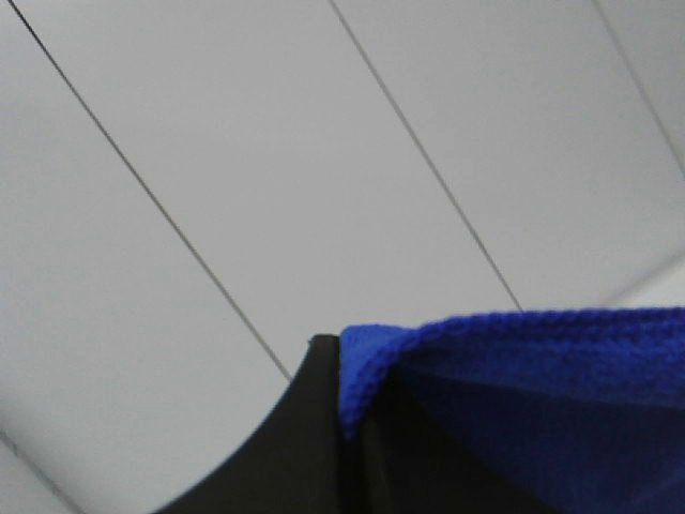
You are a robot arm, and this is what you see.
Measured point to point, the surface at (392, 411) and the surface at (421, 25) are 86.5cm apart.
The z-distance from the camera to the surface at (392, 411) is 8.4cm.
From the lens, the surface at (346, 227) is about 86.6cm away.
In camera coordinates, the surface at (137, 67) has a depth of 77.3cm.
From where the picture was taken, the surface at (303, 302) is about 86.7cm away.
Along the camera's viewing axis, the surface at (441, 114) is 87.9cm out.
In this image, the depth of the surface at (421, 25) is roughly 85.8cm.
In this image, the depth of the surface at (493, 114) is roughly 89.8cm.
